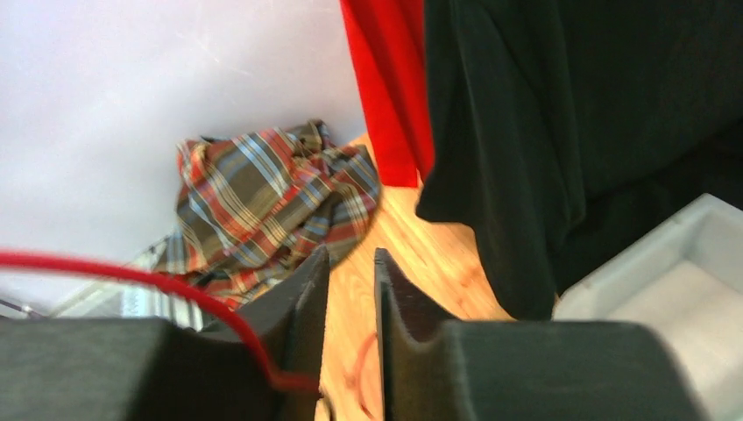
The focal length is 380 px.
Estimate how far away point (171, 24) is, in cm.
47.0
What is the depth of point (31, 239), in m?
0.56
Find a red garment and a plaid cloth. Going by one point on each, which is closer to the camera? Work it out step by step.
Red garment: pixel (383, 21), depth ≈ 25.6 cm
Plaid cloth: pixel (279, 195), depth ≈ 46.0 cm
Depths: 25.6 < 46.0
Closer to the camera: red garment
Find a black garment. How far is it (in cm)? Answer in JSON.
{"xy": [586, 88], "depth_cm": 20.9}
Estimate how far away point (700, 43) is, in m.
0.21
